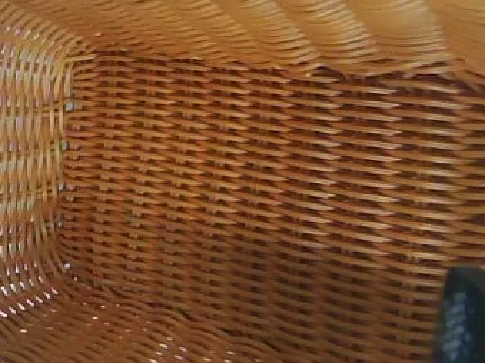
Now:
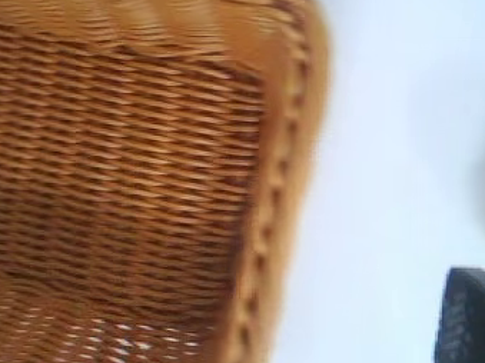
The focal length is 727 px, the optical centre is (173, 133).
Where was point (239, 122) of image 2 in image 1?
[482, 146]
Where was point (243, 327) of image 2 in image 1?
out of view
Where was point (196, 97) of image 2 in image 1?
[421, 119]
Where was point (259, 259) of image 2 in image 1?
out of view
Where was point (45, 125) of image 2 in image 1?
[246, 163]
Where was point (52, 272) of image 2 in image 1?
[268, 329]
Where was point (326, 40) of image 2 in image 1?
out of view
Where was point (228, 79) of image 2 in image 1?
[459, 94]
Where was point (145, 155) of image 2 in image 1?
[365, 191]
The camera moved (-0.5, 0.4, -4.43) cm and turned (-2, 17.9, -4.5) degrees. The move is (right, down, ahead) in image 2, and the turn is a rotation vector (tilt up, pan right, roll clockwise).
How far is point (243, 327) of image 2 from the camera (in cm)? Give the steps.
In image 1: out of view, so can't triangulate
Depth ≈ 24.2 cm
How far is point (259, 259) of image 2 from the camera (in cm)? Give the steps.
In image 1: out of view, so can't triangulate
Depth ≈ 23.9 cm
